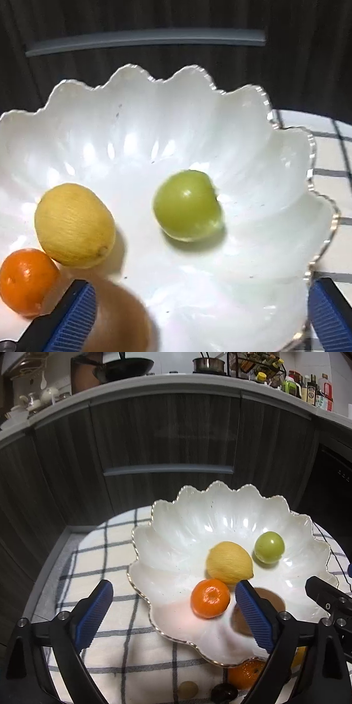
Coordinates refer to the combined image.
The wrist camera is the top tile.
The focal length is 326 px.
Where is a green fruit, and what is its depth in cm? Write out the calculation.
Location: (189, 206)
Opposite edges: (175, 174), (197, 243)
Apparent span = sqrt((197 - 175)^2 + (243 - 174)^2) = 72 px
Actual span ≈ 5.0 cm
Distance from the camera = focal length * actual span / apparent span = 326 * 5.0 / 72 = 22.6 cm
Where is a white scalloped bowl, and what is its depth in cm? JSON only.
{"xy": [323, 232], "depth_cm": 16.9}
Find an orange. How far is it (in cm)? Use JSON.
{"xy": [27, 275], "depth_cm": 18.0}
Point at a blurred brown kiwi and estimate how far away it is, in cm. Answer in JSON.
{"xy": [118, 332], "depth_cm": 15.5}
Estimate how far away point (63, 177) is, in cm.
28.3
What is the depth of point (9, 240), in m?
0.237
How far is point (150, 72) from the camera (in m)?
0.719
